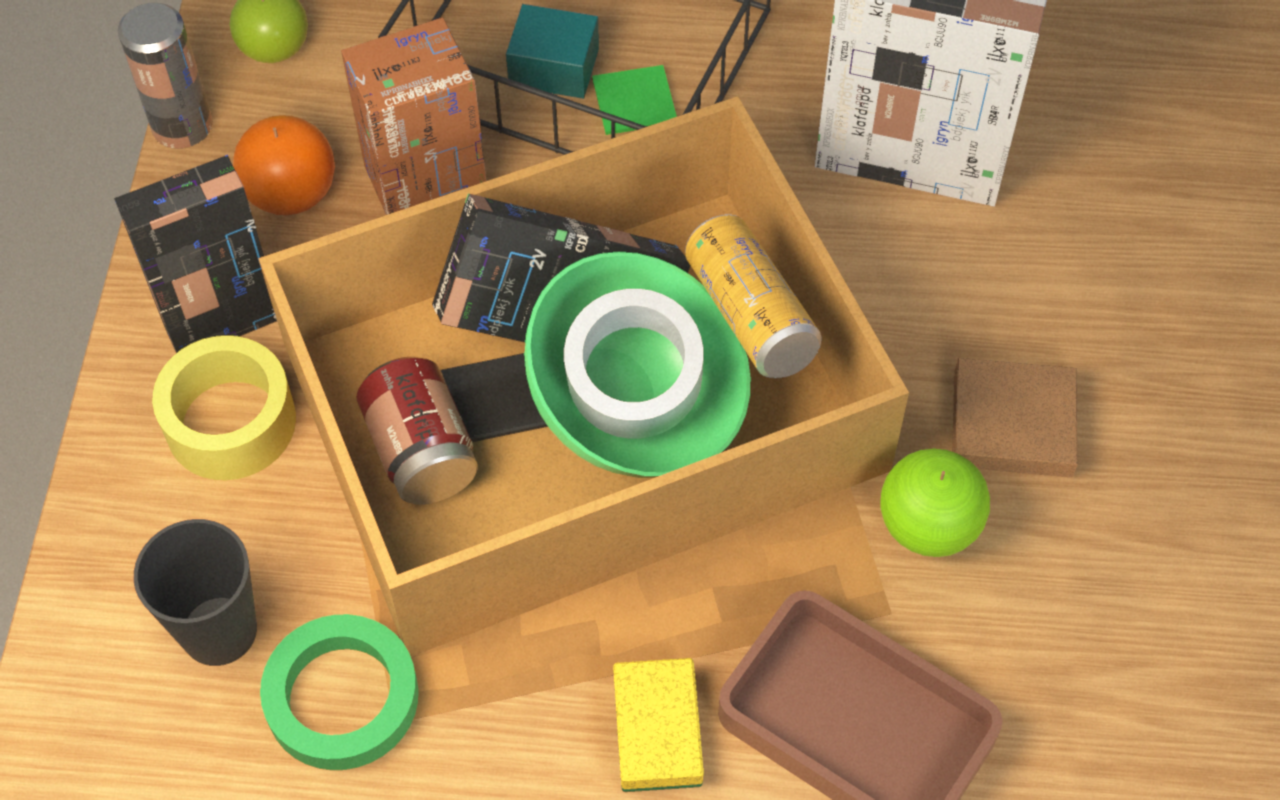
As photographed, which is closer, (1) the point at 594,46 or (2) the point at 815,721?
(2) the point at 815,721

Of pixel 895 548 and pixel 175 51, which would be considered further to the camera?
pixel 175 51

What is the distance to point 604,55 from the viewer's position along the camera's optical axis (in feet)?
5.729

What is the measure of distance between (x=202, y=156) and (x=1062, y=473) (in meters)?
0.772

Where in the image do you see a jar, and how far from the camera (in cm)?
(417, 430), 146.8 cm

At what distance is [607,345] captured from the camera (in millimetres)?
1519

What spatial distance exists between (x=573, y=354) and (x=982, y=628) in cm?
36.7

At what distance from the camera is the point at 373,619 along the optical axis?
1.469 m

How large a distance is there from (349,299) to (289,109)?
241mm

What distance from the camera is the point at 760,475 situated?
1.441 meters

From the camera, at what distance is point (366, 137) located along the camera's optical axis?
1.594 meters

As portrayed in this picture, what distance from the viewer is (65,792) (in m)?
1.401

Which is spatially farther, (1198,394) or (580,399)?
(1198,394)

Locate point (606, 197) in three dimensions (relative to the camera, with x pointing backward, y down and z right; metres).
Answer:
(-1.595, -0.165, -0.027)

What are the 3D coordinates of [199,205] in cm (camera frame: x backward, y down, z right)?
(-144.2, -14.3, -32.4)

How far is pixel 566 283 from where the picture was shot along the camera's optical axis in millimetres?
1473

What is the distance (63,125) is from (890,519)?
1.691m

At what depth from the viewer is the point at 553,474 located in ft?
5.010

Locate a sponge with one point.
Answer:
(658, 725)
